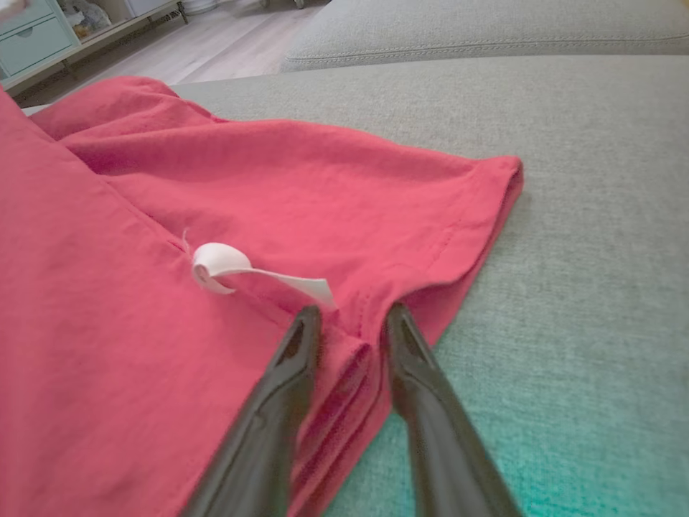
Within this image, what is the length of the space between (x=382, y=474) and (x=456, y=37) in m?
0.490

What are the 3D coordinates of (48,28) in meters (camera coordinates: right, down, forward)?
(-1.450, -1.130, 1.755)

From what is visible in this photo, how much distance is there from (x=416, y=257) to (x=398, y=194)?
0.122ft

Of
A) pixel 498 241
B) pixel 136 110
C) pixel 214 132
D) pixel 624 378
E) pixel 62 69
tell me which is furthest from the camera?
pixel 62 69

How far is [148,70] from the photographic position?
1877 millimetres

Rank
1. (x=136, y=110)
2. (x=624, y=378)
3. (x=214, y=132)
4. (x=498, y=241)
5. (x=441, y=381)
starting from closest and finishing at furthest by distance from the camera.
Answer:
1. (x=441, y=381)
2. (x=624, y=378)
3. (x=498, y=241)
4. (x=214, y=132)
5. (x=136, y=110)

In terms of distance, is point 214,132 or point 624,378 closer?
point 624,378

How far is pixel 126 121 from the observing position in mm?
199

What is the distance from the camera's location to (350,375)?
0.310 ft

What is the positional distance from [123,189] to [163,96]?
78 millimetres

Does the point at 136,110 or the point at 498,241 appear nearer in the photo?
the point at 498,241

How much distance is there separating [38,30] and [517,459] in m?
2.501

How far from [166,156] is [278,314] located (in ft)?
0.375

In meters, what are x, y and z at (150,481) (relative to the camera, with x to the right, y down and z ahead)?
(-0.050, 0.057, 0.085)

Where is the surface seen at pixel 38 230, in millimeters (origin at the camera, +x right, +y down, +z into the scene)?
(-121, -11, 139)

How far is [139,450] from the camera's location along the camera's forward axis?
3.57 inches

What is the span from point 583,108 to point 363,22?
1.299 feet

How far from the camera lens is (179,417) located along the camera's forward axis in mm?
96

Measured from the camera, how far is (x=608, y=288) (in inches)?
4.38

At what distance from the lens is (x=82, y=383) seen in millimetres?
103

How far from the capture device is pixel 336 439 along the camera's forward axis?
90 millimetres

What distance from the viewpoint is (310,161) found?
167mm
